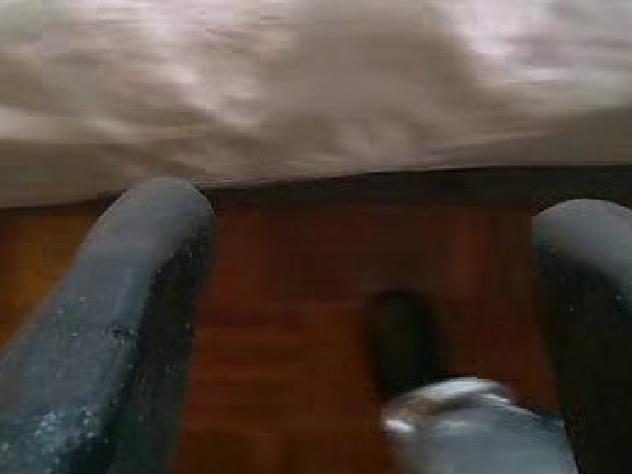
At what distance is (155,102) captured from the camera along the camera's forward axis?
0.292 meters

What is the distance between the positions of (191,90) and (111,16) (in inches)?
1.84

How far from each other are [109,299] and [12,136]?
264 mm

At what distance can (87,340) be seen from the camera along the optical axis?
6.3cm

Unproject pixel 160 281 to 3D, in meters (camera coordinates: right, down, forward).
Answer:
(-0.017, 0.005, 0.073)

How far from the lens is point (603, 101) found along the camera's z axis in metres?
0.276

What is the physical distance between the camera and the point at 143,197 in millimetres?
93

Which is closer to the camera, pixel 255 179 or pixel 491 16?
pixel 491 16

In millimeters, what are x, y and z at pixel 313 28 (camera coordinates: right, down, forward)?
(-1, -87, 277)

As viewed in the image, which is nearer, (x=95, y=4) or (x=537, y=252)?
(x=537, y=252)

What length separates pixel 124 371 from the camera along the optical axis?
2.44 inches

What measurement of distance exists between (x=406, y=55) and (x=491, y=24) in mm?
36

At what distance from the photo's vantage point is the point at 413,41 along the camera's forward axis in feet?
0.901

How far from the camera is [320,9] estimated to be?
0.903ft

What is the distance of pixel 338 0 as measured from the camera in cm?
27.4

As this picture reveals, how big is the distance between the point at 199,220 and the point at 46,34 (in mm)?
236

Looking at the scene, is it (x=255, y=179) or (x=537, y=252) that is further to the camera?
(x=255, y=179)

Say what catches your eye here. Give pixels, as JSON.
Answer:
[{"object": "wood floor", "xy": [279, 310]}]
